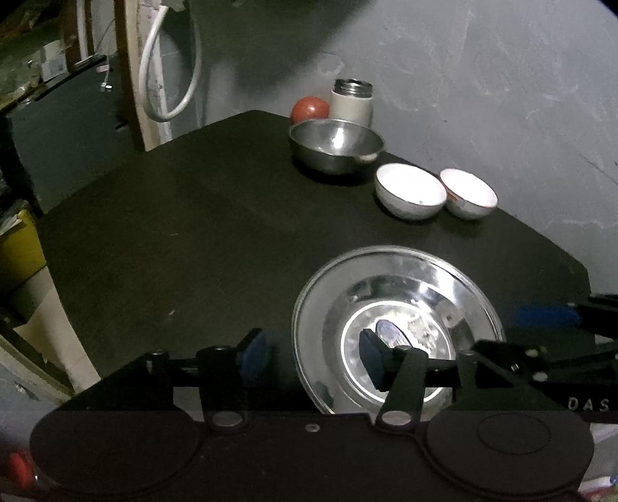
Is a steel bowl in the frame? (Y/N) Y
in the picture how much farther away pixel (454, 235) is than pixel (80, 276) 8.8cm
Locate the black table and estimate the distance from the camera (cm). (174, 231), 29.8cm
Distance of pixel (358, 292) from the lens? 22.6cm
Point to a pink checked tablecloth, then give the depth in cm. I'd need a view that shows the pink checked tablecloth, and this one doesn't.
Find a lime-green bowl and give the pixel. I can't spot any lime-green bowl.
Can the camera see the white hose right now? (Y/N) Y
